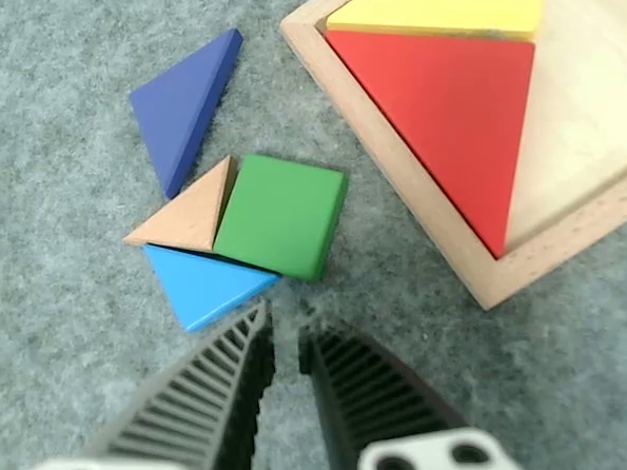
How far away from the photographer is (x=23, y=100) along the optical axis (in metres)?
0.210

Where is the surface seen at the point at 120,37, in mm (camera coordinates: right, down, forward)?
(-81, -84, 204)

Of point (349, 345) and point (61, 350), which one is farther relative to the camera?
point (61, 350)

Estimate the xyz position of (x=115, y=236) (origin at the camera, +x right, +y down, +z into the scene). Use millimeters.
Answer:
(-75, 1, 181)

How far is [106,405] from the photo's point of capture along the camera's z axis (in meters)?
0.165

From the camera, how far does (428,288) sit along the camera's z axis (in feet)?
0.483

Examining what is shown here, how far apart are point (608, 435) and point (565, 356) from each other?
2.2 centimetres

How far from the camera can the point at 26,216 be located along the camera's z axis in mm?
194

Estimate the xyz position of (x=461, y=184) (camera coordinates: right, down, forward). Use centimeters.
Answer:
(4.4, -1.5, 14.3)

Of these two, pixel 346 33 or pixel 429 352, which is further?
pixel 346 33

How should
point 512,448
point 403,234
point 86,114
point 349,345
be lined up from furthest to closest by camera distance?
point 86,114 → point 403,234 → point 512,448 → point 349,345

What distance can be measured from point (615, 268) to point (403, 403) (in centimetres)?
8.7

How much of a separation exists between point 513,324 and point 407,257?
0.120 feet

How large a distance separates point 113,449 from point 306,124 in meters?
0.123

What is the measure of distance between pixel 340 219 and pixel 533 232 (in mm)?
59

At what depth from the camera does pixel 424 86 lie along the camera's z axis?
15.4 centimetres

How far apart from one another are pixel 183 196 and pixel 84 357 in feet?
0.223

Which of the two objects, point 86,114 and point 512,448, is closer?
point 512,448

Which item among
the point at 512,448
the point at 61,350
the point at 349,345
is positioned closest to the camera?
the point at 349,345

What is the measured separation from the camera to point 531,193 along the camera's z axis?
142 mm

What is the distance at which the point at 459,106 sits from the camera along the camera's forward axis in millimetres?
149

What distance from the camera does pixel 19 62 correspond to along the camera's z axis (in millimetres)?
216

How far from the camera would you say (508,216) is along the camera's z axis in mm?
139
